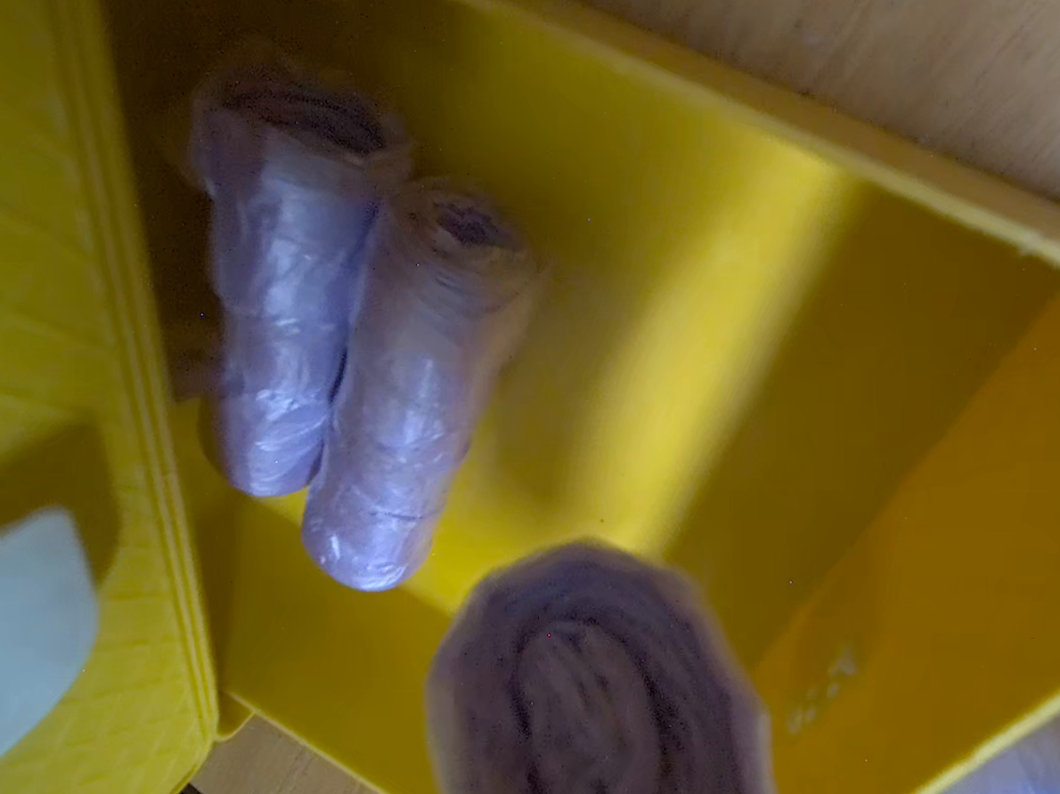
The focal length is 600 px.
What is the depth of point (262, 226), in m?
0.116
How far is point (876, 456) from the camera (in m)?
0.132
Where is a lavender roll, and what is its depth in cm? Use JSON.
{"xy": [450, 279], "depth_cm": 11.4}
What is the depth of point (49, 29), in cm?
7.5
